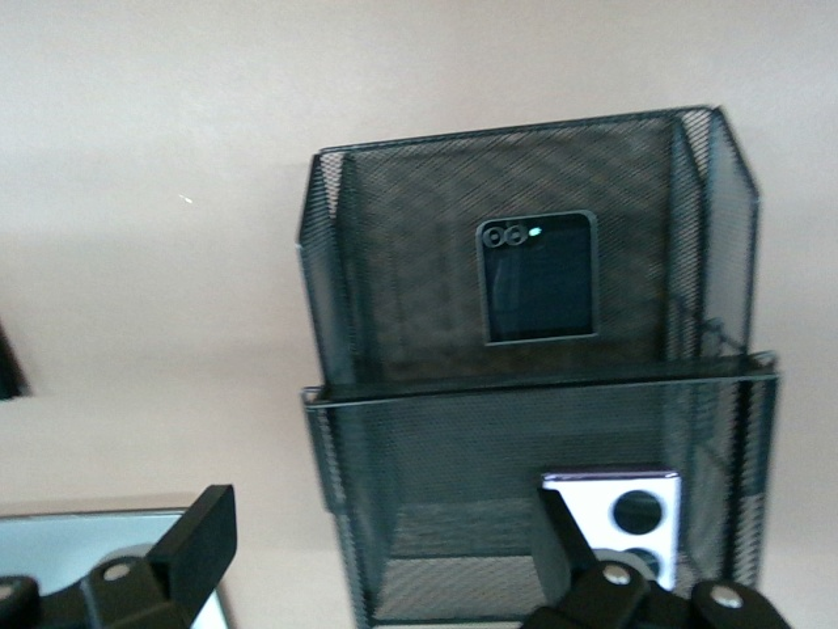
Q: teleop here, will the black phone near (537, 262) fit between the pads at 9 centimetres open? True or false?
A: True
